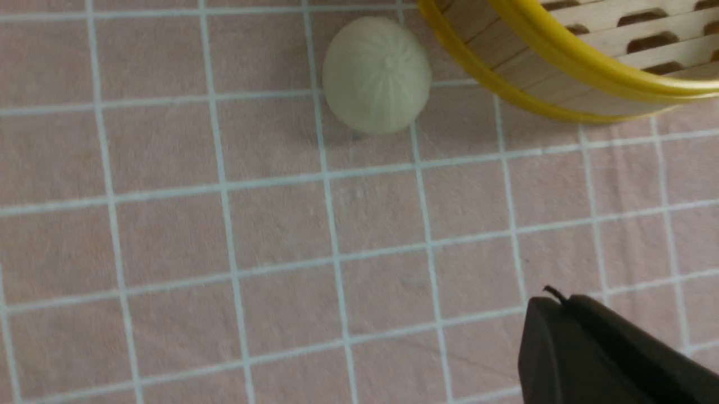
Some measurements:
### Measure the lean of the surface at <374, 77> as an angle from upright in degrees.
66

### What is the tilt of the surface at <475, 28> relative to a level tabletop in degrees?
88

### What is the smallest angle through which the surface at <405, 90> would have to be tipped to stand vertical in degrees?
64

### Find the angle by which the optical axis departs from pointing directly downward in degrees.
13

